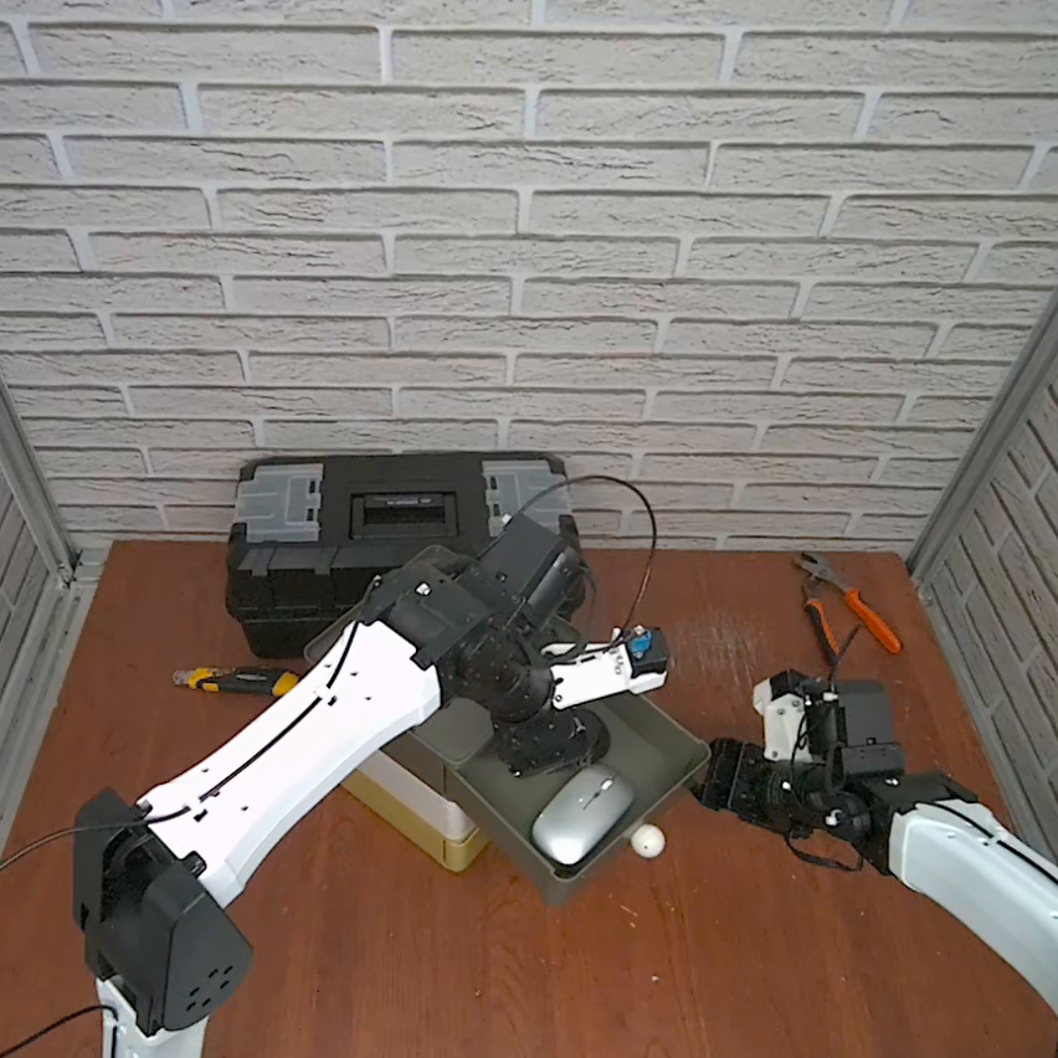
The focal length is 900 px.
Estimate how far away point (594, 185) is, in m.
0.883
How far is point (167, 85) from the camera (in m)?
0.816
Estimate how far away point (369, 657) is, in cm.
53.6
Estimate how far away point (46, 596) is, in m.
1.243
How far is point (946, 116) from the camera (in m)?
0.833
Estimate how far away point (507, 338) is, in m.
1.021
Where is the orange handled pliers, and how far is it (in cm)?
(815, 580), 120.7 cm
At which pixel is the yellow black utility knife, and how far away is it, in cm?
(207, 679), 108.7 cm
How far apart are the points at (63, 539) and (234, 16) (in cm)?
69.3
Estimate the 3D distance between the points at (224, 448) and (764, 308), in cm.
65.7
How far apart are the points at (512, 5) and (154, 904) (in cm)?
76.8
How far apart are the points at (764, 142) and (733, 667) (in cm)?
57.6
